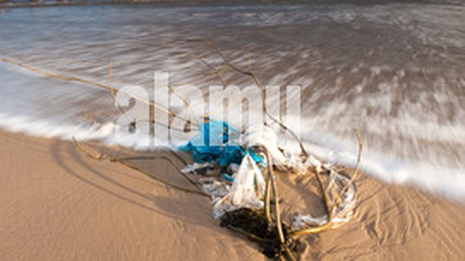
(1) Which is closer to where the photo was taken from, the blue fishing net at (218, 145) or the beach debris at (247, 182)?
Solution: The beach debris.
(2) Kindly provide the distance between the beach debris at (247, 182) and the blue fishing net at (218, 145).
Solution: 341 mm.
